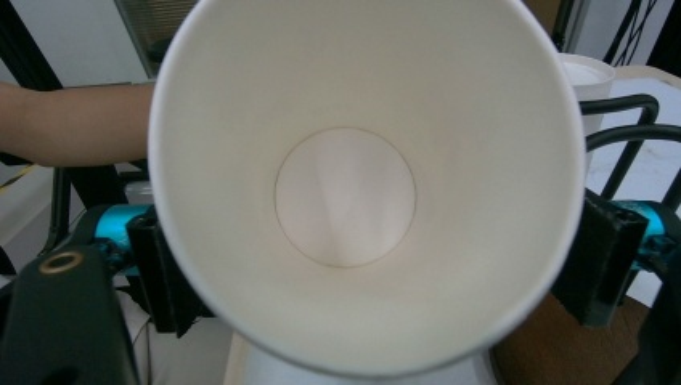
I'd like the distance from the camera to pixel x=18, y=100. Round it.
Answer: Estimated at 34 cm.
Tell me the depth offset from pixel x=196, y=140 to pixel x=643, y=276. Round it.
Answer: 18 cm.
how about pixel x=280, y=202, is it farther than 20 cm from the camera
(Y/N)
Answer: N
Where along the depth axis is pixel x=235, y=60, counting from the camera? Round it.
Answer: Its depth is about 7 cm.
More than 170 cm between the camera and pixel x=92, y=44? (Y/N)
Answer: Y
Work out how far pixel x=318, y=100 is from the camera's viewpoint. Round it.
Answer: Somewhere near 10 cm.
